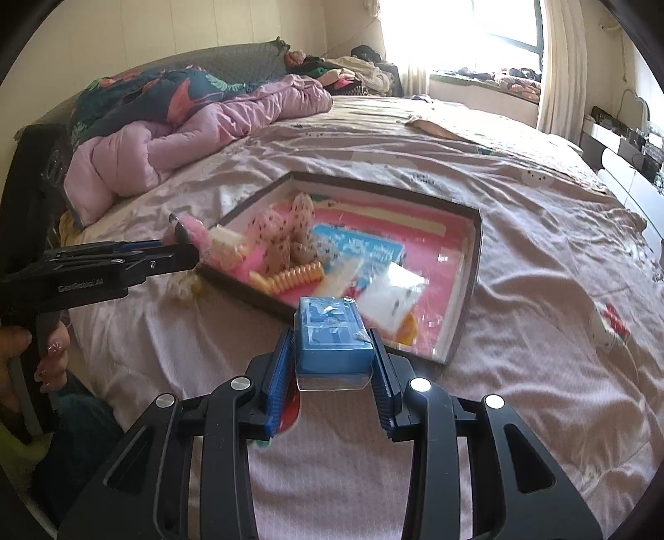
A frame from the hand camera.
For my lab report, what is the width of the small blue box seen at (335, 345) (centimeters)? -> 3.0 cm
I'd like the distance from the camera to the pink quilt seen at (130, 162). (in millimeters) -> 503 mm
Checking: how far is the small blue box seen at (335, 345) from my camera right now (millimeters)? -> 97 mm
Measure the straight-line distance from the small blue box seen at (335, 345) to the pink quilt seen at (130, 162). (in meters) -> 0.776 m
